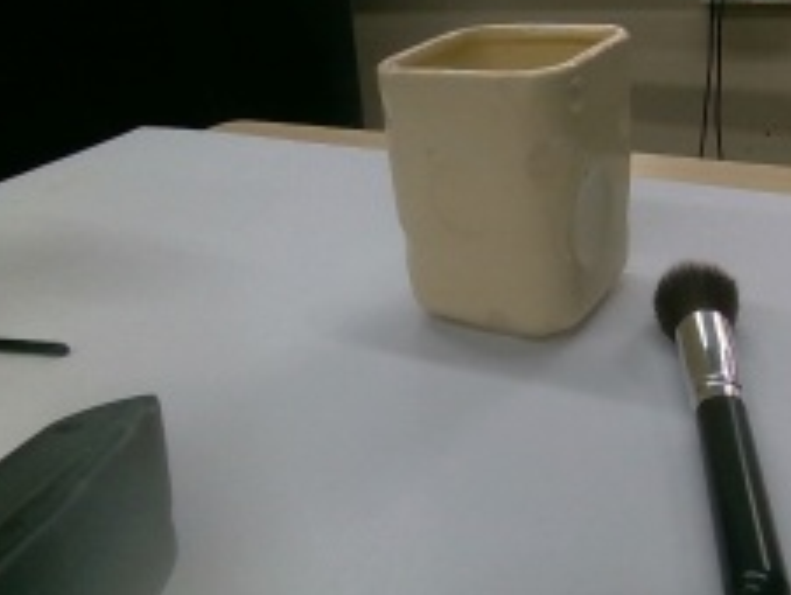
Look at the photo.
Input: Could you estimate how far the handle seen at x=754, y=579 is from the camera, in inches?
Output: 7.5 inches.
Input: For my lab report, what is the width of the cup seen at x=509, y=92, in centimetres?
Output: 9.5 centimetres.
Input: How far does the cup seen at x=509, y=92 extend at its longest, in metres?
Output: 0.133 metres.
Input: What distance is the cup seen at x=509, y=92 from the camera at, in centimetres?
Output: 25.7 centimetres.
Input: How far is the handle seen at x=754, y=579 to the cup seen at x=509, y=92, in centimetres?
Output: 17.1 centimetres.
